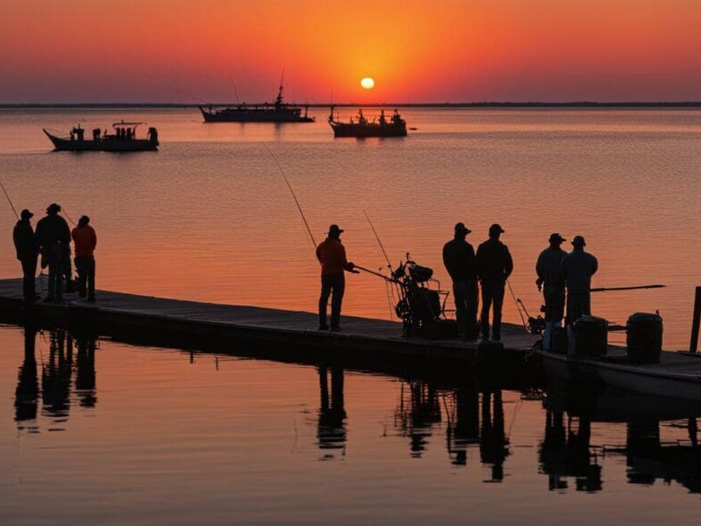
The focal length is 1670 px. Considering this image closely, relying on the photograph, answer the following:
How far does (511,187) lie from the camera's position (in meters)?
78.3

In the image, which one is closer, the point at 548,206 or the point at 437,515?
the point at 437,515

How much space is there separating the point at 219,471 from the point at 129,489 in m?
1.12

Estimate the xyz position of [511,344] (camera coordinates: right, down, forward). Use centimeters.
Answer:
(215, 109, 2233)

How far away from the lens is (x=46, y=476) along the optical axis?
16.0 meters

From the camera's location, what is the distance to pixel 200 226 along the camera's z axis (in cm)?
5191

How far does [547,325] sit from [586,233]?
28.5 m

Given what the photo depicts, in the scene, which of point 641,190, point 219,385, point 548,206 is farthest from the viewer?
point 641,190

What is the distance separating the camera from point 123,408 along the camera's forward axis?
19.8 meters

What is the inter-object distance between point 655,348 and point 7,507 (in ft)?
28.9

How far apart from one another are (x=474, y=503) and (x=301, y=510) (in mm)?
1590

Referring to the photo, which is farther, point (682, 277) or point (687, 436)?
point (682, 277)

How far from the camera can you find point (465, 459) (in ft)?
56.5

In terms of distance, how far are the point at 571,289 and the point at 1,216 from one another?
39453mm

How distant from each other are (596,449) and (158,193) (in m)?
56.7

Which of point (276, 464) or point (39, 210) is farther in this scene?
point (39, 210)

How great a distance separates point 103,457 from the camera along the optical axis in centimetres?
1694

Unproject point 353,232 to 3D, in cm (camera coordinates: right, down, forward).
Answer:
(9, -90, 4904)

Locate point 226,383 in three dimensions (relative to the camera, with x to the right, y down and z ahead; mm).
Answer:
(-1612, 1559, 21652)

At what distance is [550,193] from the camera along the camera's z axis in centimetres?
7200

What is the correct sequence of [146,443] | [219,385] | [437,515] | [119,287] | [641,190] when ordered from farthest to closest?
[641,190]
[119,287]
[219,385]
[146,443]
[437,515]

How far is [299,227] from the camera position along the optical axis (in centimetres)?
5120

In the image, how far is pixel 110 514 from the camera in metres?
14.6
